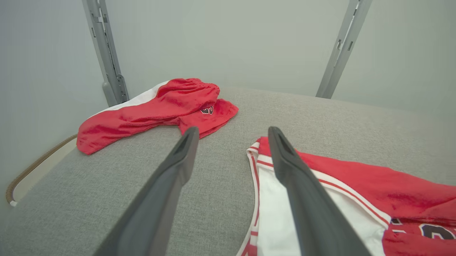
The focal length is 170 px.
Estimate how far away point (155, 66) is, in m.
0.827
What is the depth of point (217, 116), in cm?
35.1
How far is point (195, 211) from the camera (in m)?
0.207
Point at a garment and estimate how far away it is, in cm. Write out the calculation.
Pixel: (181, 103)
Opposite edges: (81, 124), (230, 102)
Size in pixels = √((230 − 81)² + (124 − 102)²) = 151 px
Actual size ≈ 28.7 cm
Depth = focal length × actual size / size in pixels = 170 × 28.7 / 151 = 32.3 cm
